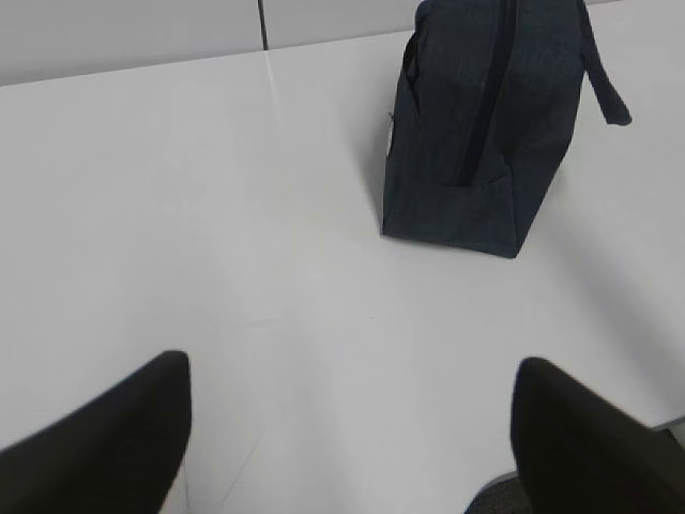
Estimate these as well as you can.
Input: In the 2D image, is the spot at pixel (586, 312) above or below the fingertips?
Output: above
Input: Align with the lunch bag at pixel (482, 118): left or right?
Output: right
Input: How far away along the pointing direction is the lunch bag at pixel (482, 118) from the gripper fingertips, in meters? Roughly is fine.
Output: 0.26
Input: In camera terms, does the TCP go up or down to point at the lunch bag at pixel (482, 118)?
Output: up
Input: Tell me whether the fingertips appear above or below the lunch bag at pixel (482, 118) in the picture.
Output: below
